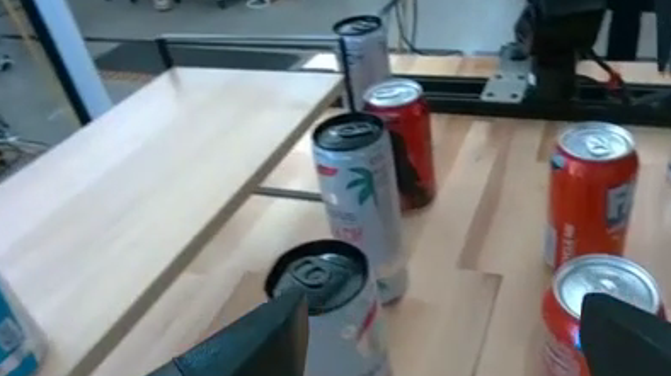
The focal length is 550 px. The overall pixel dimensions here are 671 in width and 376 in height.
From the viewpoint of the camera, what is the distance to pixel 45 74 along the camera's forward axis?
12.030ft

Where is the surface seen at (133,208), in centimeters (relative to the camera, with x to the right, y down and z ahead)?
(-13.3, 1.4, 38.2)

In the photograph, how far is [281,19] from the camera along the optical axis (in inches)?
151.36

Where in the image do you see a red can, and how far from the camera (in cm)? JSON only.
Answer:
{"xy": [567, 364], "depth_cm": 28.2}

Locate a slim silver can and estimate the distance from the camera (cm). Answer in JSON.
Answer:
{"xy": [348, 358], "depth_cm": 27.7}

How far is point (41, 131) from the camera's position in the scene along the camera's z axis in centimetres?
298.7

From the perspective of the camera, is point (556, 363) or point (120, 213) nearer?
point (556, 363)

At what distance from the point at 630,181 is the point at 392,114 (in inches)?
8.20

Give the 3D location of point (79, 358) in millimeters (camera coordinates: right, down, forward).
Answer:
(-124, 84, 279)

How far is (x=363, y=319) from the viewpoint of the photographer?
273 millimetres

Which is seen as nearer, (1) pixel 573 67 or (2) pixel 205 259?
(2) pixel 205 259

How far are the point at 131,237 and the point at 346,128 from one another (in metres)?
0.160

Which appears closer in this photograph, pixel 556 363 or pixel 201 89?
pixel 556 363

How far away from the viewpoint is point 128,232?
360mm

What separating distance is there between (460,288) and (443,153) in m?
0.220

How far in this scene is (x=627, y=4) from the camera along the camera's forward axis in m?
0.871

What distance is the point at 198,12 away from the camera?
422.9cm

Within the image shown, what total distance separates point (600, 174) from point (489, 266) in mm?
138

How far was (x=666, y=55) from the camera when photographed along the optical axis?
12.28 inches
